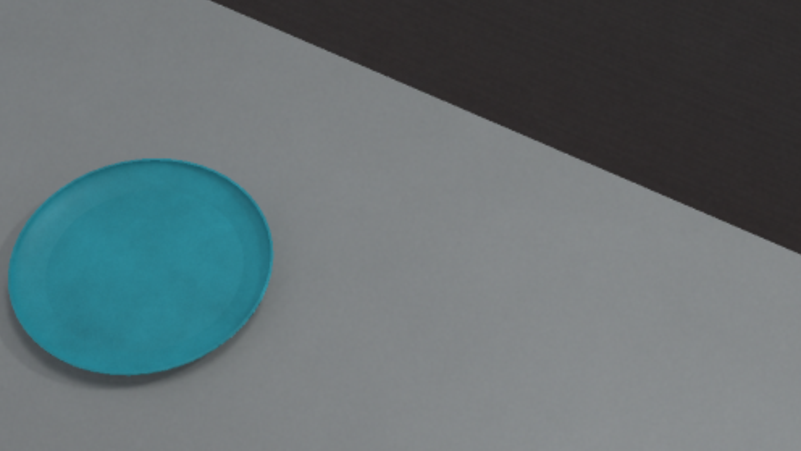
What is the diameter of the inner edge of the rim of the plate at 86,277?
approximately 13.7 cm

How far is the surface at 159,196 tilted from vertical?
approximately 89 degrees

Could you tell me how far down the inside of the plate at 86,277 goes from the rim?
approximately 0.8 cm

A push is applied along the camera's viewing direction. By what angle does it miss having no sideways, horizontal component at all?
approximately 36 degrees

